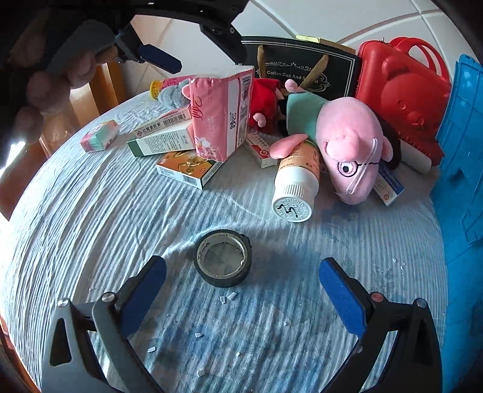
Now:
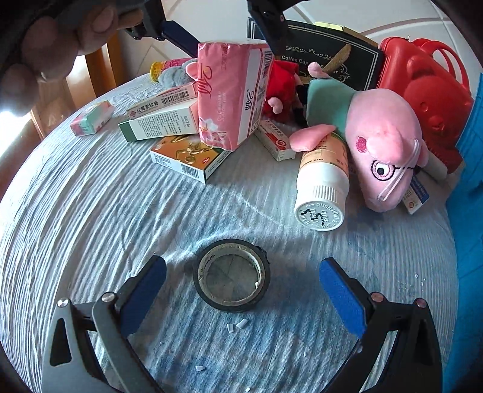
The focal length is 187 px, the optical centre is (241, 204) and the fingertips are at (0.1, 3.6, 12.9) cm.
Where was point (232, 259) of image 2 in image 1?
[224, 245]
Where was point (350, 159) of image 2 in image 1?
[322, 161]
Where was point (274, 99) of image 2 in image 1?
[258, 114]
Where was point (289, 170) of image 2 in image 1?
[271, 174]
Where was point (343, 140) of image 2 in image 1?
[315, 146]
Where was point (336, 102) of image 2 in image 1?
[308, 113]
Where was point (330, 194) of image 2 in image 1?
[297, 190]
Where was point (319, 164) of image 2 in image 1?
[290, 168]
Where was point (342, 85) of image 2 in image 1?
[314, 97]
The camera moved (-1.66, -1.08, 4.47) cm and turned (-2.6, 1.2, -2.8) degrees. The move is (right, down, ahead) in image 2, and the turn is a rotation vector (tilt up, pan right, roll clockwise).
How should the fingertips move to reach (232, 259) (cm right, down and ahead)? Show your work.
Same point in image 1: (224, 245)
Lens distortion: small
With the camera's turn undone = (224, 245) rotated by (2.6, -1.2, 2.8) degrees = (218, 235)
Disparity in y = 235 - 259 = -24 px
Pixels from centre = 235 - 204 = 31 px
Depth = (focal length · move down - pixels from centre · move ahead) / disparity = (187 · (-1.08) - 31 · 4.47) / (-24) = (-201.96 - 138.57) / (-24) = -340.53 / (-24) = 14.2 cm
Right of the camera = (x - centre x) · depth / focal length = (232 - 241) · 14.2 / 187 = -0.7 cm
Down from the camera = (y - centre y) · depth / focal length = (259 - 204) · 14.2 / 187 = 4.2 cm
Offset = (right, down, depth) - fingertips = (-0.7, 4.2, 14.2) - (0.1, 3.6, 12.9) = (-0.8, 0.6, 1.3) cm
Between the fingers? maybe
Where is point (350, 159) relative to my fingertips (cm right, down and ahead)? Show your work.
Same point in image 1: (322, 161)
Lens distortion: too large to triangulate
Depth by eye ≈ 17.3 cm
Right of the camera ≈ 11.8 cm
Down from the camera ≈ -4.9 cm
Offset = (right, down, depth) - fingertips = (11.8, -4.9, 17.3) - (0.1, 3.6, 12.9) = (11.7, -8.5, 4.4) cm
Between the fingers? no
